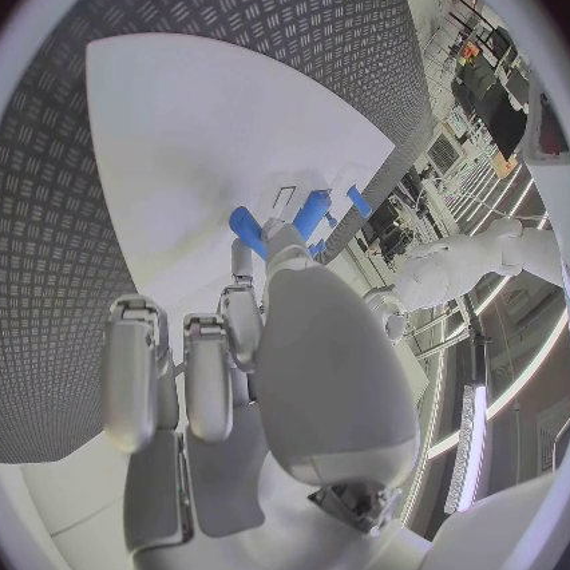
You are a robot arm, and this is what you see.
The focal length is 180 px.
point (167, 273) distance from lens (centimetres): 13
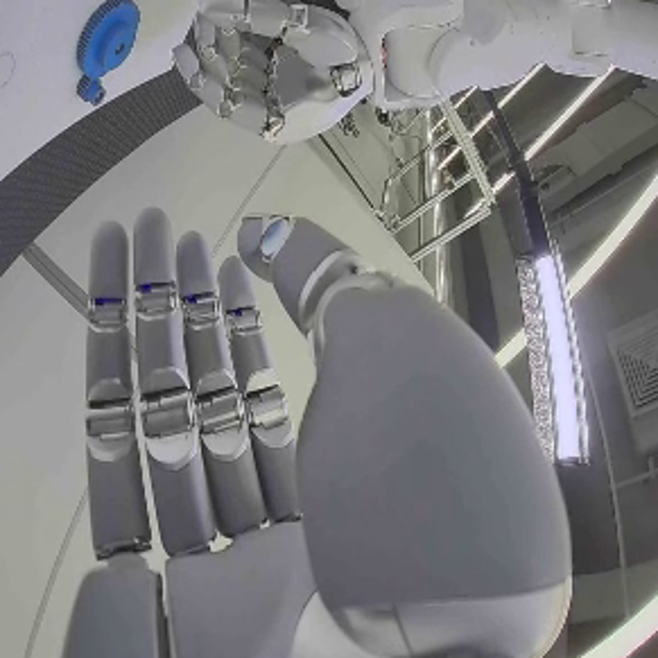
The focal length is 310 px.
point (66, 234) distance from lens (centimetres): 85
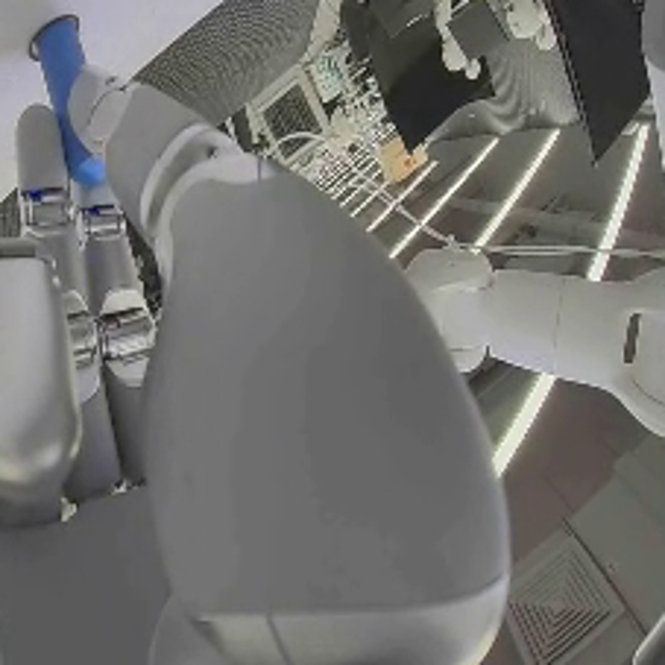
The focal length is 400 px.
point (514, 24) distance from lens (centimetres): 168
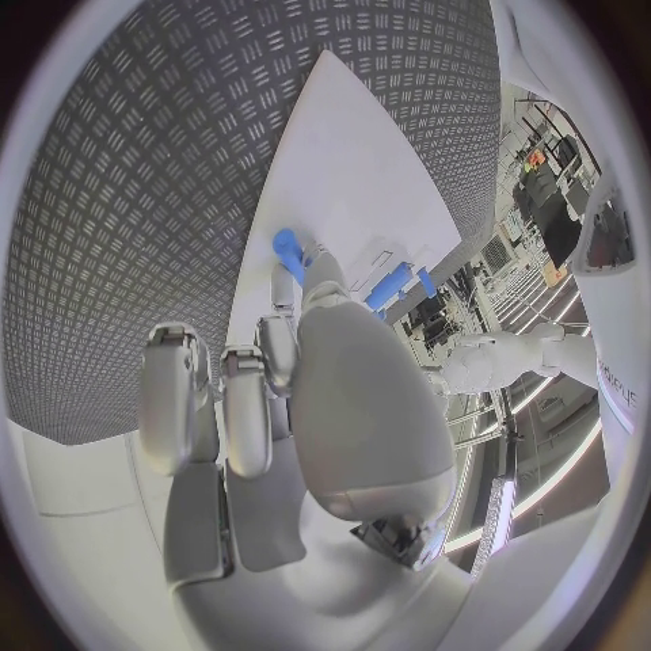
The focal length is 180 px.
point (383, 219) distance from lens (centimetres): 14
